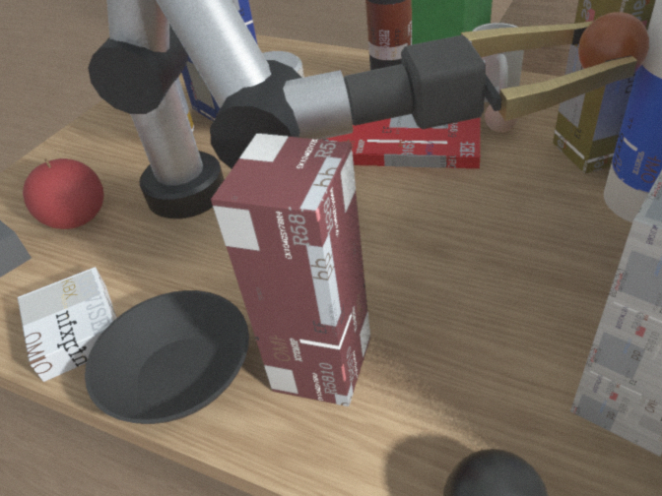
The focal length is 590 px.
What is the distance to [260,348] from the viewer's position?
0.443 meters

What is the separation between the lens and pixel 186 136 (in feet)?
2.039

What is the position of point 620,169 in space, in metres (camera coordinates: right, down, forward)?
(0.286, -0.077, 0.564)

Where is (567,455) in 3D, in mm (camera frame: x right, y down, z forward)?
(171, 150, 416)

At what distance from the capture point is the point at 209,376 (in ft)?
1.634

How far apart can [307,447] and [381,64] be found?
0.545m

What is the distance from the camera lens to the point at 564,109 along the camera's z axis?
2.117 feet

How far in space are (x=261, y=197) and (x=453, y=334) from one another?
0.243 meters

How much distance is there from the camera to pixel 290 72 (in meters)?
0.489

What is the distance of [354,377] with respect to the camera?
46.9cm

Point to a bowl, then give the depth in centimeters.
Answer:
(166, 357), 51.7 centimeters

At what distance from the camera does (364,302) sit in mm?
468

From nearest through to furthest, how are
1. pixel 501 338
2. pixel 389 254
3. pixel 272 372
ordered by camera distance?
pixel 272 372, pixel 501 338, pixel 389 254

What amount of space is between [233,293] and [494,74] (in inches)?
17.16

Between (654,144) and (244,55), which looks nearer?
(244,55)

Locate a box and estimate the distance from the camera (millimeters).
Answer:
(65, 322), 528 millimeters

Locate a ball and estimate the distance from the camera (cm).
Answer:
(614,39), 46.6 cm

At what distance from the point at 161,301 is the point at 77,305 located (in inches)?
3.05

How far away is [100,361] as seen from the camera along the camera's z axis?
493 millimetres
